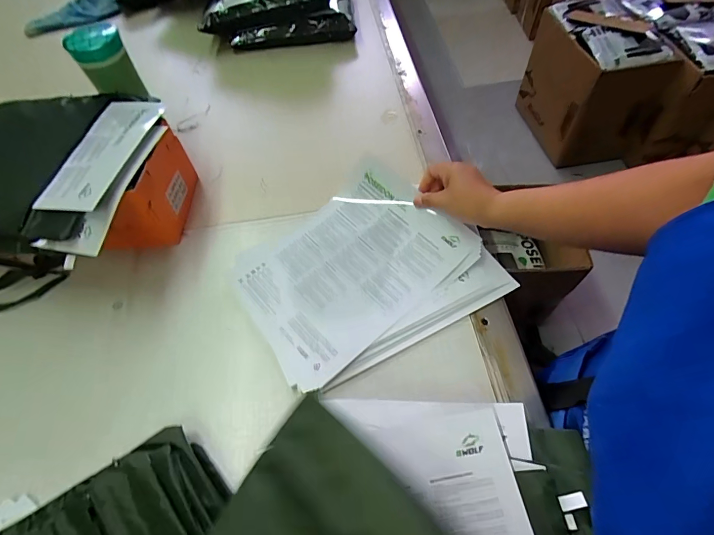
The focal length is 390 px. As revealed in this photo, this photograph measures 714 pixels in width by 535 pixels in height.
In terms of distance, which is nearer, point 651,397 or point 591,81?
point 651,397

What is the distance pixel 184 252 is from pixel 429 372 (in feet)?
1.252

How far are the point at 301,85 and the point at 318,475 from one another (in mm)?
864

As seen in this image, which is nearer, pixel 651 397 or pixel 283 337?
pixel 651 397

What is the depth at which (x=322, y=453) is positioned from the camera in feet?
1.022

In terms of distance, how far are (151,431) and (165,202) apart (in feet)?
0.978

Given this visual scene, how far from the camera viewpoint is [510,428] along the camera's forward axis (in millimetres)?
364

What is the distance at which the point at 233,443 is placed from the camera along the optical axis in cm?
42.6

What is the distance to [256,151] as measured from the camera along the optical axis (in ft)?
2.682

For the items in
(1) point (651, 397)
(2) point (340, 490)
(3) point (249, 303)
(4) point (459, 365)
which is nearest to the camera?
(1) point (651, 397)

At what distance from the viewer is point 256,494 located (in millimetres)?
327

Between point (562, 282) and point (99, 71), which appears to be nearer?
point (99, 71)

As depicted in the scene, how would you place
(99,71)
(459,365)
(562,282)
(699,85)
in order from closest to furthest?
(459,365) → (99,71) → (562,282) → (699,85)

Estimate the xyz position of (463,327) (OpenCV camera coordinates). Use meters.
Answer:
(0.132, 0.075, 0.483)

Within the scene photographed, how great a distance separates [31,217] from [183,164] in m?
0.208

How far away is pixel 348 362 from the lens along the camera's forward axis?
461mm

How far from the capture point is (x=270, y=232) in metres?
0.567

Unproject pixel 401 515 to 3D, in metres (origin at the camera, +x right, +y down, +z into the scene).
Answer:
(0.031, 0.170, 0.267)

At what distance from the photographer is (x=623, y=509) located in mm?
205

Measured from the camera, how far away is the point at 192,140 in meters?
0.720

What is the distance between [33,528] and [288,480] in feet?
0.937

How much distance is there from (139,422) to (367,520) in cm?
31.0

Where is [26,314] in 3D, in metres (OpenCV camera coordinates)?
(-0.465, 0.066, 0.550)
